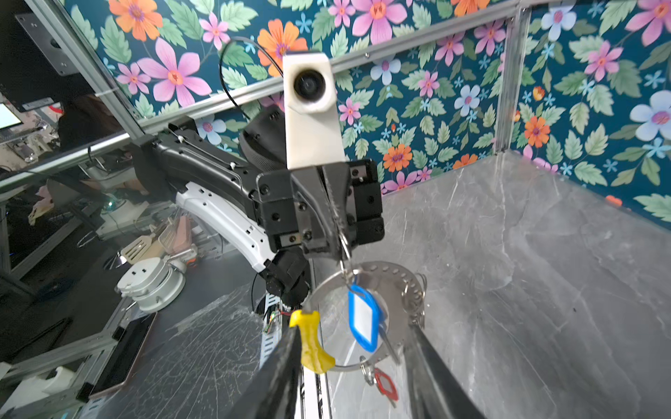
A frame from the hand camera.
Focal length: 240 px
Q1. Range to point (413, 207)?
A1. ~27.6 in

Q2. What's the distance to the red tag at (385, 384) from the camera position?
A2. ~2.7 in

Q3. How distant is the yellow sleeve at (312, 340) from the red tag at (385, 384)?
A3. ~2.7 in

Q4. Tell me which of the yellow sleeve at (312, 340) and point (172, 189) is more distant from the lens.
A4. Point (172, 189)

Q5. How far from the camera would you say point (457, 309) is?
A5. ~17.8 in

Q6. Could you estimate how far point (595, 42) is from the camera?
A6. ~20.1 in

